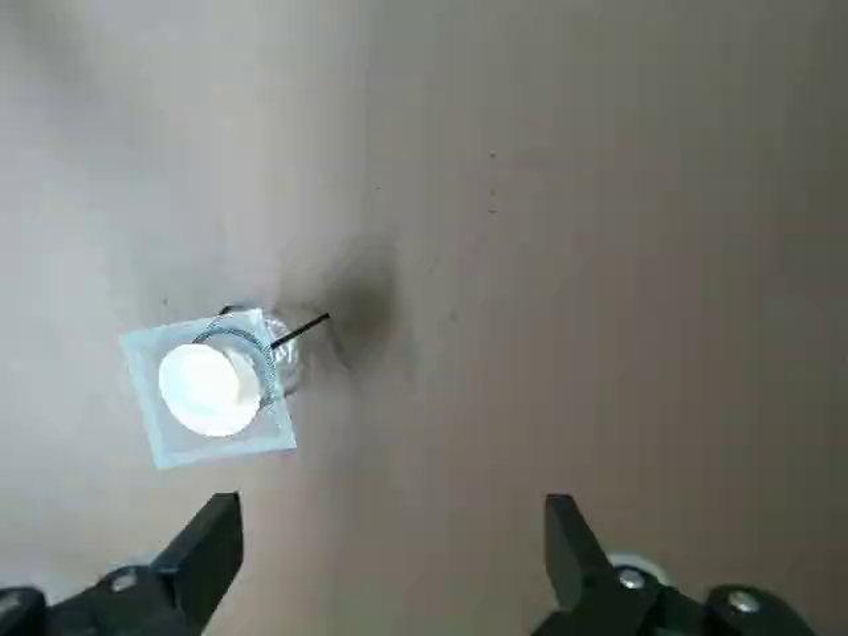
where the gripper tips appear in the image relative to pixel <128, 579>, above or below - Above
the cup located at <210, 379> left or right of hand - Left
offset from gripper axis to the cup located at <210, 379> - 0.170 m left, 0.025 m down
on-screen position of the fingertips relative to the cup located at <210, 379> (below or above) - Below
